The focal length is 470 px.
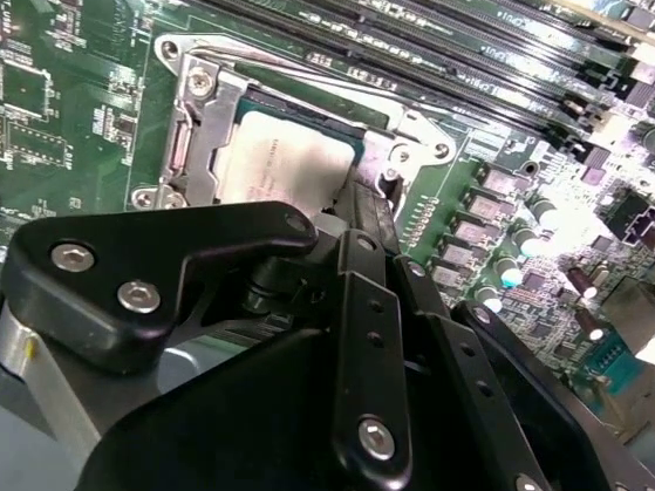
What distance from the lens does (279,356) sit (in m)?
0.081

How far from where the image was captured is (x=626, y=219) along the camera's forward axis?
0.163 m

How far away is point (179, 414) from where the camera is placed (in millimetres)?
63

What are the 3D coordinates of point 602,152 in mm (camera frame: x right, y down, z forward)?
(83, -28, 138)

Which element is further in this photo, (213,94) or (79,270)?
(213,94)

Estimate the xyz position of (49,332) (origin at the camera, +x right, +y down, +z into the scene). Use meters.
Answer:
(-0.043, 0.013, 0.071)

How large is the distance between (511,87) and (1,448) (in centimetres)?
25.2

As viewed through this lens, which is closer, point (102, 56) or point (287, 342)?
point (287, 342)

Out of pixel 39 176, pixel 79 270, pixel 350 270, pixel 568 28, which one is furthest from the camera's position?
pixel 39 176

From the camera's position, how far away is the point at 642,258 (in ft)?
0.581

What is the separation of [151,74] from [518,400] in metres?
0.143

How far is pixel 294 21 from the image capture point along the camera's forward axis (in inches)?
5.43

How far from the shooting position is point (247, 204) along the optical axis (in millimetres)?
113

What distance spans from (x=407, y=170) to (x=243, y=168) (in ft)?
0.184

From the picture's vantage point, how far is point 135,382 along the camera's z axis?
0.239 ft

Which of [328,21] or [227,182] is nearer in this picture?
[328,21]

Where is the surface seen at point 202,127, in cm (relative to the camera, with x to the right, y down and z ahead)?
(-4.1, -3.9, 15.1)

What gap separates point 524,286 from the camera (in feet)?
0.612

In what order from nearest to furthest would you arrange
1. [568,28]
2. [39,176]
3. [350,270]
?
[350,270], [568,28], [39,176]

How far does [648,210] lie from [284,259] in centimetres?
13.2

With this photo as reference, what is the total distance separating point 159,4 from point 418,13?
3.08 inches

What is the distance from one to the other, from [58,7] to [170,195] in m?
0.067

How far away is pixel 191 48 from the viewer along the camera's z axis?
14.3 cm
